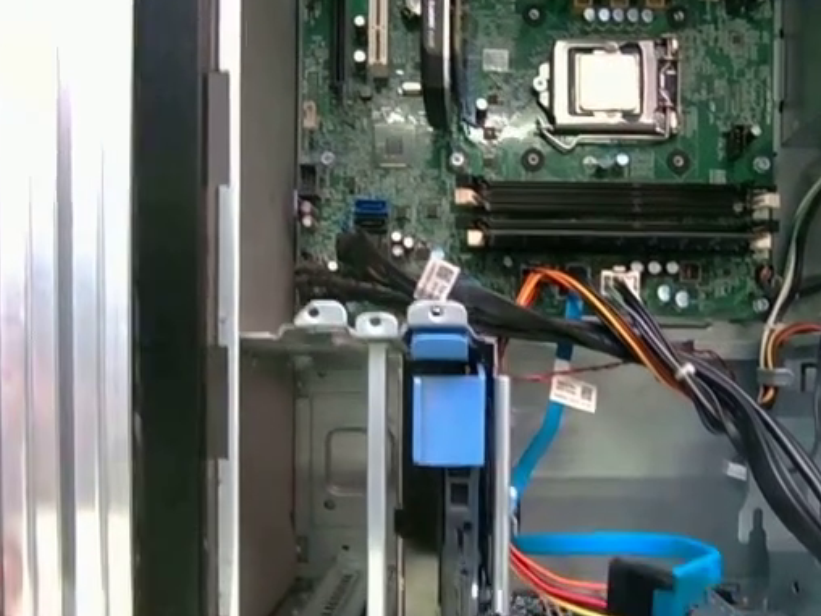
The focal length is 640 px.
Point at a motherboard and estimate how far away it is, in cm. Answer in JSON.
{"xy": [506, 136], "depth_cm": 32.6}
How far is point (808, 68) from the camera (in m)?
0.31
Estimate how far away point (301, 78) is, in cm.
32.4
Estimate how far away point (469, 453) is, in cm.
18.9
